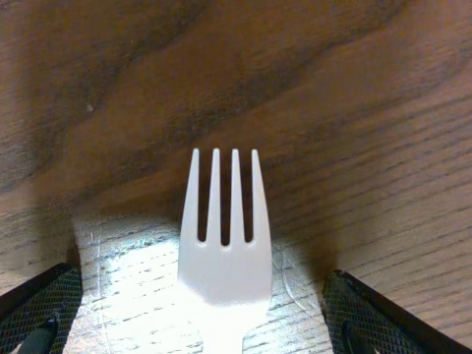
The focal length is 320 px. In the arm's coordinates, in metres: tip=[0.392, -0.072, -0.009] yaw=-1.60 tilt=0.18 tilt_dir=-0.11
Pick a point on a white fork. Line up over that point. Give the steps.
White fork: at (225, 271)
Spot straight below the gripper: (198, 292)
Gap right in the image ≈ 0.007 m
Gap up in the image ≈ 0.011 m
Image right, in the arm's axes = (cos(yaw), sin(yaw)) = (cos(-1.60), sin(-1.60)) = (-0.029, -1.000)
Image up, in the arm's axes = (-sin(yaw), cos(yaw)) = (1.000, -0.029)
Move = gap right × image right + gap up × image up = 0.007 × (-0.029, -1.000) + 0.011 × (1.000, -0.029) = (0.011, -0.007) m
Goal = tip + move = (0.392, -0.072) + (0.011, -0.007) = (0.403, -0.079) m
Length of the move = √(0.011² + (-0.007)²) = 0.013 m
Lined up already (within 0.02 m)? 0.013 < 0.02, so yes
